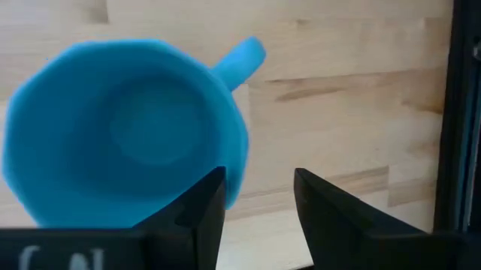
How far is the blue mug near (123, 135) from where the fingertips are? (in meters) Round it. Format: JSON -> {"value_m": 0.13}
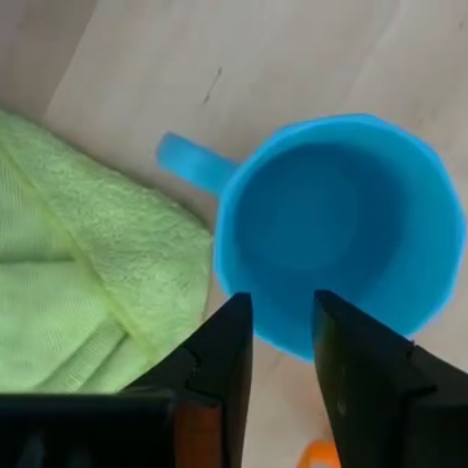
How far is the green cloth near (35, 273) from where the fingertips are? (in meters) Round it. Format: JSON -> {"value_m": 0.16}
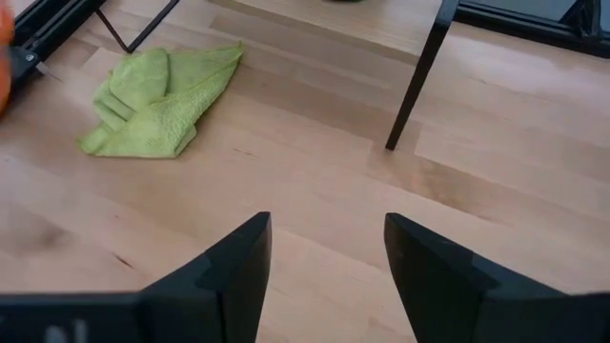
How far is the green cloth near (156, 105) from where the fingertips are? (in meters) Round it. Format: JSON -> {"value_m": 0.34}
